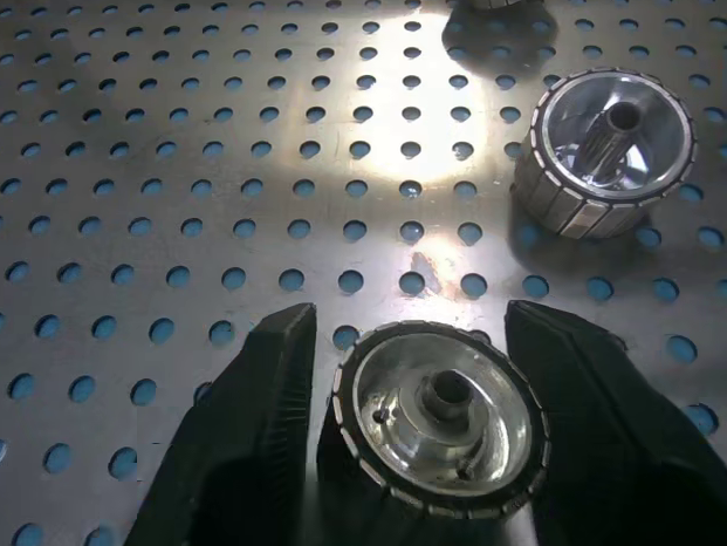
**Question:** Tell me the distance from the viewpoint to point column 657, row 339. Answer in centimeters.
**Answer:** I'd say 10.9 cm.

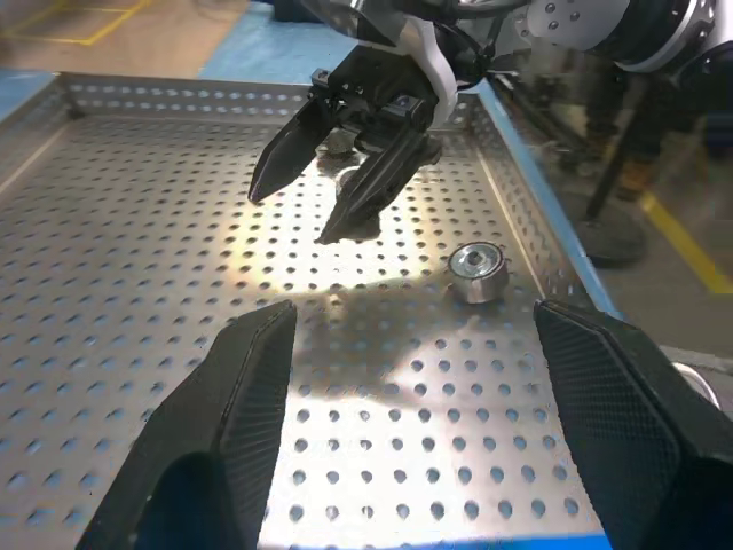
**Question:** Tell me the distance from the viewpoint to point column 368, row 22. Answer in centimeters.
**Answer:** I'd say 23.5 cm.

